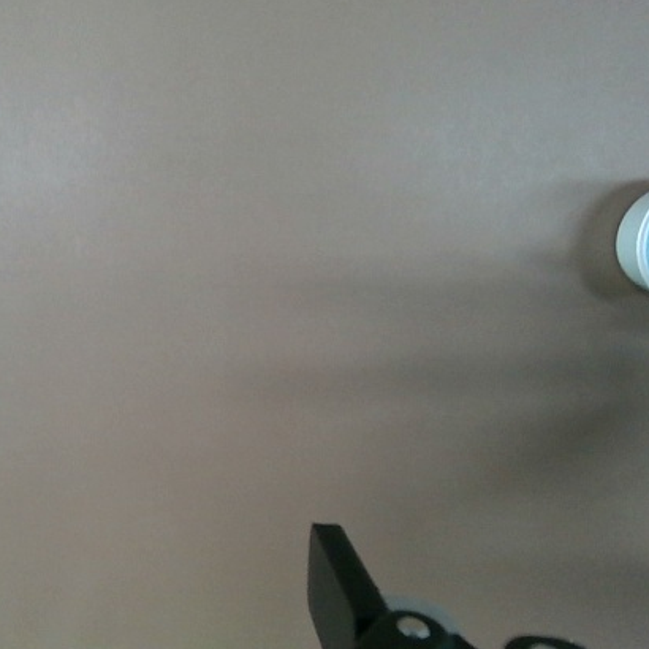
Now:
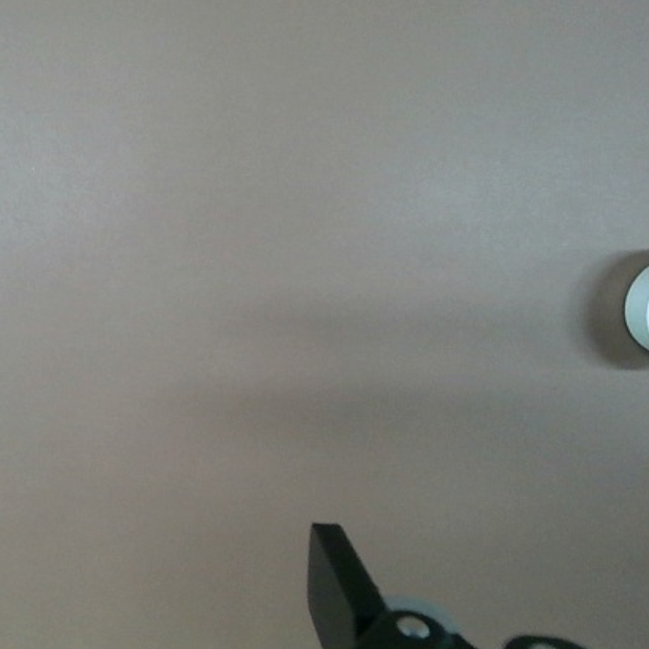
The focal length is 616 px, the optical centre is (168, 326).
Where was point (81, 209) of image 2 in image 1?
[41, 166]
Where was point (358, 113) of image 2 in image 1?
[323, 48]
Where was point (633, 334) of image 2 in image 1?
[628, 274]
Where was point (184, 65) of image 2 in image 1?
[138, 8]
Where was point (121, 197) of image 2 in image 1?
[80, 150]
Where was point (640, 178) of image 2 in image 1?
[632, 102]
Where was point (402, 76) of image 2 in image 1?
[370, 6]
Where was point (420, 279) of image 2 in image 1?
[395, 222]
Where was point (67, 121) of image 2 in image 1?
[21, 74]
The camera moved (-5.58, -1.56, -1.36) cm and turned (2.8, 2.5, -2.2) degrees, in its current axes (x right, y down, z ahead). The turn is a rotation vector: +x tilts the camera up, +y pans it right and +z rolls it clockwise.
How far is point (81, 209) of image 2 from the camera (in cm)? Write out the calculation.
Same point in image 1: (41, 166)
Lens distortion: small
With the camera's turn undone = (41, 166) rotated by (-2.8, -2.5, 2.2) degrees = (20, 191)
Shift in x = 20 - 81 = -61 px
Pixels from centre = 20 - 168 = -148 px
Depth = (focal length × move right - pixels from centre × move ahead) / shift = (616 × (-5.58) - (-148) × (-1.36)) / (-61) = (-3437.28 - 201.28) / (-61) = -3638.56 / (-61) = 59.6 cm
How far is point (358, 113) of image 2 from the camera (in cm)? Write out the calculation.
Same point in image 1: (323, 48)
Lens distortion: small
With the camera's turn undone = (323, 48) rotated by (-2.8, -2.5, 2.2) degrees = (302, 91)
Shift in x = 302 - 358 = -56 px
Pixels from centre = 302 - 168 = 134 px
Depth = (focal length × move right - pixels from centre × move ahead) / shift = (616 × (-5.58) - 134 × (-1.36)) / (-56) = (-3437.28 - (-182.24)) / (-56) = -3255.04 / (-56) = 58.1 cm
